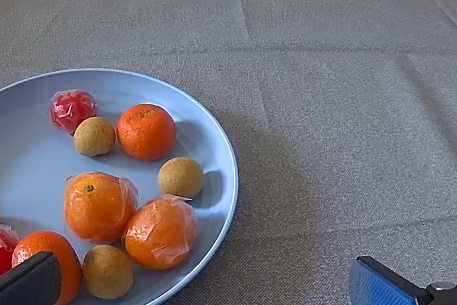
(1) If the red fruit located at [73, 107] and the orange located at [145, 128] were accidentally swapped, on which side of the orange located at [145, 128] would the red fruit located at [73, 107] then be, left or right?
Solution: Right
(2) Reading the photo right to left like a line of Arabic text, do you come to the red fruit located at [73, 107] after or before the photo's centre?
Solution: After
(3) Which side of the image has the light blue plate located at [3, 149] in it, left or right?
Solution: Left
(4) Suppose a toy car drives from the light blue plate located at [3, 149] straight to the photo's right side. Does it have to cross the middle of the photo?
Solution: Yes
